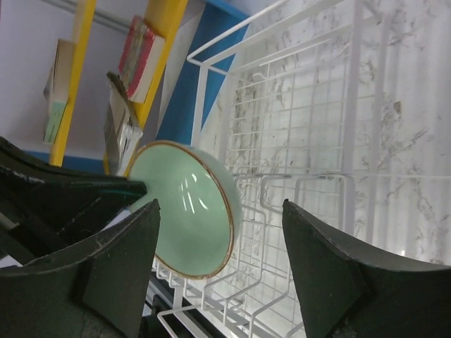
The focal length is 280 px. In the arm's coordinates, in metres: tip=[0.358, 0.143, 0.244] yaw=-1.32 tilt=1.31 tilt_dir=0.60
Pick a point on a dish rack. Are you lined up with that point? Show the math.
Dish rack: at (301, 136)
Where the gripper would land if it went straight down: (400, 223)
Error right in the image: about -0.110 m
Error up in the image: about 0.132 m
Image right, in the arm's axes = (cos(yaw), sin(yaw)) = (cos(-1.32), sin(-1.32)) = (0.248, -0.969)
Image up, in the arm's axes = (-sin(yaw), cos(yaw)) = (0.969, 0.248)
Move = error right * image right + error up * image up = -0.110 * (0.248, -0.969) + 0.132 * (0.969, 0.248) = (0.101, 0.139) m
Target = tip + move = (0.358, 0.143) + (0.101, 0.139) = (0.459, 0.282) m
Length of the move = sqrt(0.101^2 + 0.139^2) = 0.172 m
Lined up (within 0.02 m)? 0.172 >= 0.02, so no
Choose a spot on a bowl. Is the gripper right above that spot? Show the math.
Bowl: at (194, 190)
Where the gripper would land if it went straight down: (400, 223)
Error right in the image: about -0.091 m
Error up in the image: about 0.028 m
Image right, in the arm's axes = (cos(yaw), sin(yaw)) = (cos(-1.32), sin(-1.32)) = (0.248, -0.969)
Image up, in the arm's axes = (-sin(yaw), cos(yaw)) = (0.969, 0.248)
Move = error right * image right + error up * image up = -0.091 * (0.248, -0.969) + 0.028 * (0.969, 0.248) = (0.005, 0.095) m
Target = tip + move = (0.358, 0.143) + (0.005, 0.095) = (0.363, 0.238) m
Length of the move = sqrt(0.005^2 + 0.095^2) = 0.095 m
Lined up (within 0.02 m)? 0.095 >= 0.02, so no
